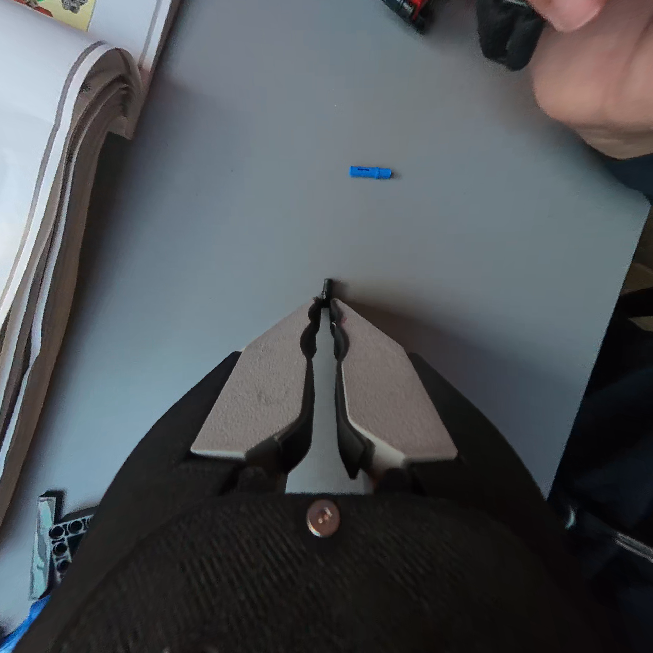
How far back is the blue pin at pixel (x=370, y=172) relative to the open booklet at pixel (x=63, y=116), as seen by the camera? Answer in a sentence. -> The distance from the camera to the blue pin at pixel (x=370, y=172) exceeds that to the open booklet at pixel (x=63, y=116) by 4.6 centimetres.
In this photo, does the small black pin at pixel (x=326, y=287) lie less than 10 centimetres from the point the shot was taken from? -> No.
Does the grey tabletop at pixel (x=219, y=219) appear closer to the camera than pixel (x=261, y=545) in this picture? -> No.
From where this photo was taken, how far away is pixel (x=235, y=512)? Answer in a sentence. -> The estimated depth of pixel (x=235, y=512) from the camera is 5.0 centimetres.
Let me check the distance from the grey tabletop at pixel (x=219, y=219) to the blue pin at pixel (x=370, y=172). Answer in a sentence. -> The real-world distance between the grey tabletop at pixel (x=219, y=219) and the blue pin at pixel (x=370, y=172) is approximately 8.9 centimetres.
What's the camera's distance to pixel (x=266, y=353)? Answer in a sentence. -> The distance between the lens and pixel (x=266, y=353) is 9.4 centimetres.
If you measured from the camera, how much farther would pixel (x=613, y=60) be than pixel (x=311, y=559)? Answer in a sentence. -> Taking pixel (x=311, y=559) as the reference, pixel (x=613, y=60) is farther away by 5.0 centimetres.
